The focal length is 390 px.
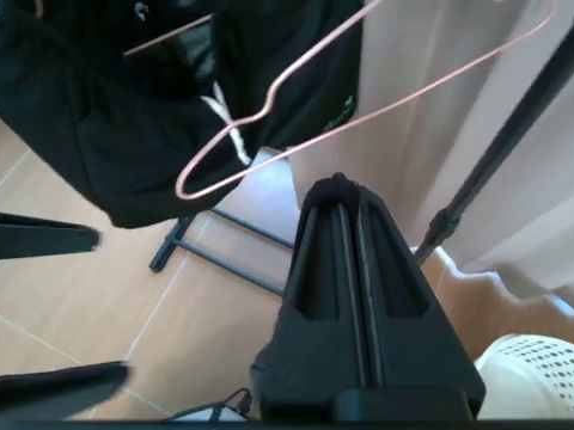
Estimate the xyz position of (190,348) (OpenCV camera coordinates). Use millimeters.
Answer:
(-297, 414, 1226)

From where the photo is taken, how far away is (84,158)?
0.540 meters

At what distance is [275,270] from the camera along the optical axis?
1.297 metres

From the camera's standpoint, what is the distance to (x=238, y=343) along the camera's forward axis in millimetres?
1221

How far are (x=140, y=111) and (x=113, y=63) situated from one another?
7.9 cm

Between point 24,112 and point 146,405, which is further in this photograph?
point 146,405

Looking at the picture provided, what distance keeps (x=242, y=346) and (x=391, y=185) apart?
26.47 inches

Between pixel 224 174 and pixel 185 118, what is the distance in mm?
100

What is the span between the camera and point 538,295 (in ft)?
3.912

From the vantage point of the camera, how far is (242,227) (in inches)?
53.73

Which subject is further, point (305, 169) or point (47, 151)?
point (305, 169)

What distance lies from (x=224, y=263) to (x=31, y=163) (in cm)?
85.6

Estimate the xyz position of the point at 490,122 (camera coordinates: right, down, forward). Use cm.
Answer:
(38.0, -17.3, 69.1)

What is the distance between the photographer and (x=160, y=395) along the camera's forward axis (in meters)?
1.178

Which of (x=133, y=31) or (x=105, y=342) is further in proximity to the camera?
(x=105, y=342)

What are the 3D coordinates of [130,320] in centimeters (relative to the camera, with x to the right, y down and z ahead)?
(-49.3, 33.6, 126.8)

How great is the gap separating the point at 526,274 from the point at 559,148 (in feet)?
2.316

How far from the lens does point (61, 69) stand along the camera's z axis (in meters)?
0.450

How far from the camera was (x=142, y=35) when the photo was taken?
484 mm

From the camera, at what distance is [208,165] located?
579 millimetres

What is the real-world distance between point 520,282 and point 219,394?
3.345 feet
